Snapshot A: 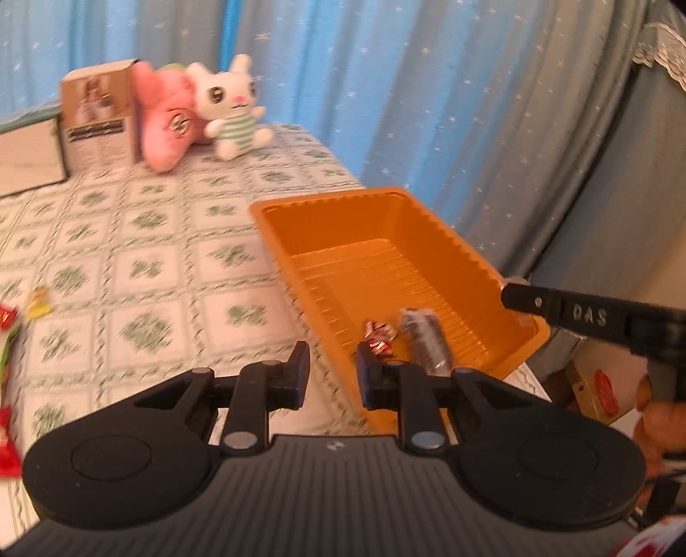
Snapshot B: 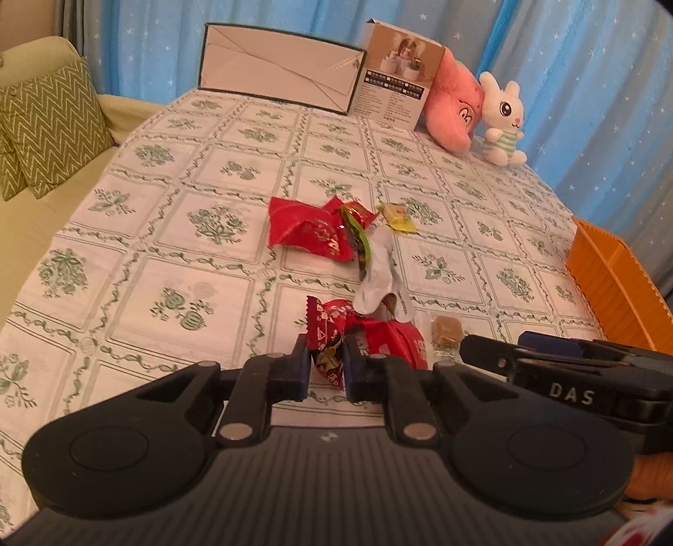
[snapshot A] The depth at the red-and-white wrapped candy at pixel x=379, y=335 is 11.3in.
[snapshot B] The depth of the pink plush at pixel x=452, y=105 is 19.9in.
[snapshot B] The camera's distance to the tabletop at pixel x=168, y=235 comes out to 8.8in.
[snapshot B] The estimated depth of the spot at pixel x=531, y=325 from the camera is 10.2in.
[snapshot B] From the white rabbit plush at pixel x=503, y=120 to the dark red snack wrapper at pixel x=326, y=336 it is 22.7in.
